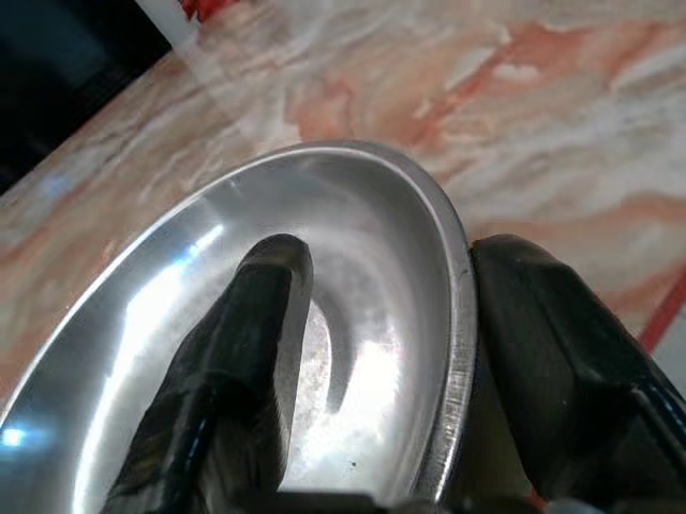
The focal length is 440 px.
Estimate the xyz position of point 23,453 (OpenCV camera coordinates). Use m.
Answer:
(-0.119, 0.075, 0.159)

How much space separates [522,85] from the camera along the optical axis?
0.642ft

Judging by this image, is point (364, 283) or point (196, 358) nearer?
point (196, 358)

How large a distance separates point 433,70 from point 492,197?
116 millimetres

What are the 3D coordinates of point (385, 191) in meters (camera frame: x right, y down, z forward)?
(0.014, -0.020, 0.138)

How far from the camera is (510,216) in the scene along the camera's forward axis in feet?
0.500

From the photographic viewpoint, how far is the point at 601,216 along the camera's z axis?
13.5 cm

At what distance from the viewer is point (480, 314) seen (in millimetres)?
87

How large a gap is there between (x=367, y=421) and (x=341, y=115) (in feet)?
0.640

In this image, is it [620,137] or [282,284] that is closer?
[282,284]

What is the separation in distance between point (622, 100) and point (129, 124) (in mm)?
551

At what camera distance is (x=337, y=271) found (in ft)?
0.525

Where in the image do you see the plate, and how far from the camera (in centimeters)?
(354, 203), 15.7 centimeters

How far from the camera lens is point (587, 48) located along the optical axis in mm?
188

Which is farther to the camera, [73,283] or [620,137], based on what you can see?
[73,283]

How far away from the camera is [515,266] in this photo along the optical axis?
0.080m

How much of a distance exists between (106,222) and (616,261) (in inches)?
14.64

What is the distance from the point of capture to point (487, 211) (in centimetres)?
15.9
